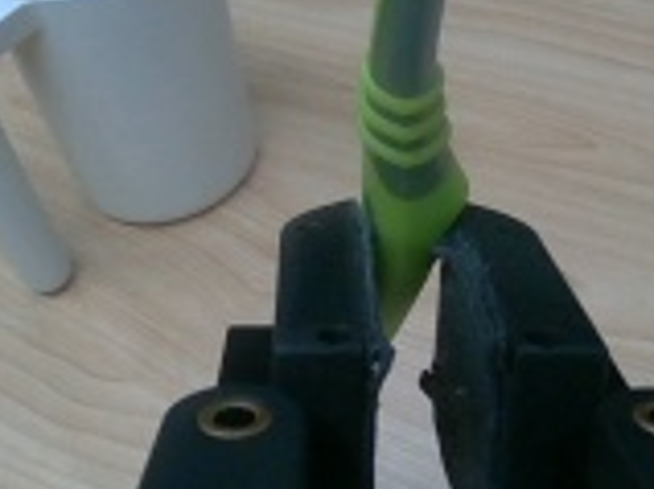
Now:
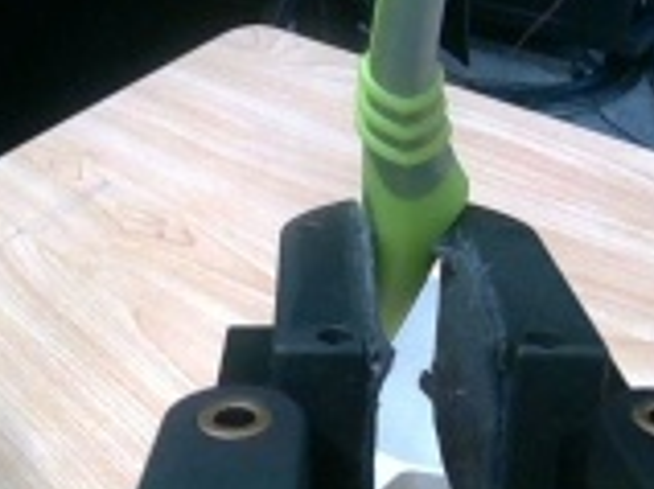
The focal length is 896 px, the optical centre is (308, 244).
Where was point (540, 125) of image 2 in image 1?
out of view
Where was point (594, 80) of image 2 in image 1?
out of view
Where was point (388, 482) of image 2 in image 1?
[18, 9]
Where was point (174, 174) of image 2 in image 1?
out of view
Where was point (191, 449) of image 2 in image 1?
on the gripper
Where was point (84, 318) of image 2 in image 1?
out of view
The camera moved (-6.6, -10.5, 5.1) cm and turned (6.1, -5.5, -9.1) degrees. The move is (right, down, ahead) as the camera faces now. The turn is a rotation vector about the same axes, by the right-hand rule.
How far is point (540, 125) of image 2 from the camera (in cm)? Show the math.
In image 1: out of view, so can't triangulate
Depth by eye ≈ 50.1 cm
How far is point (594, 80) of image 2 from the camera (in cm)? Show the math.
In image 1: out of view, so can't triangulate
Depth by eye ≈ 165.9 cm
